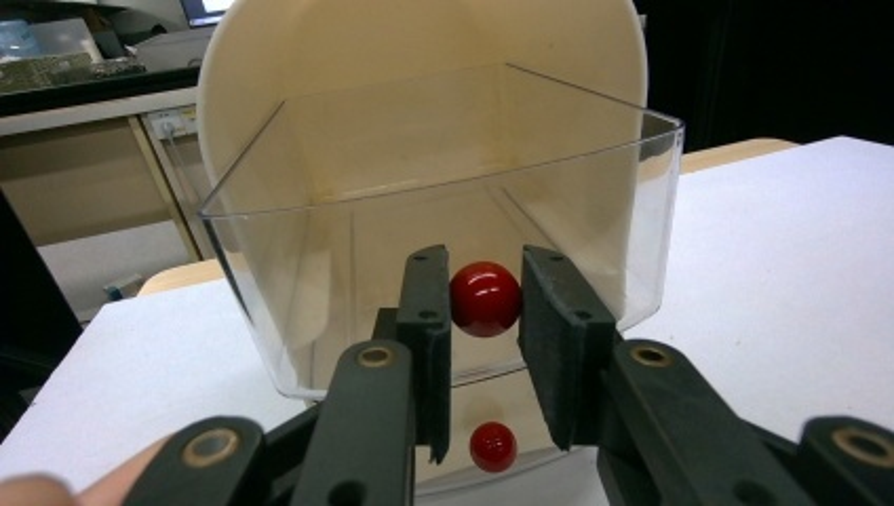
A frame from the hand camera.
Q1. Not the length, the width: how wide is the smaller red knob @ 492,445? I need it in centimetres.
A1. 1.6 cm

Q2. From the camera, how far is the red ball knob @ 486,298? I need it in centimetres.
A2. 9.5 cm

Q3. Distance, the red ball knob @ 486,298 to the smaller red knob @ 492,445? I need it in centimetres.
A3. 8.8 cm

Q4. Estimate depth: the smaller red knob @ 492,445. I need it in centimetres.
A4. 16.1 cm

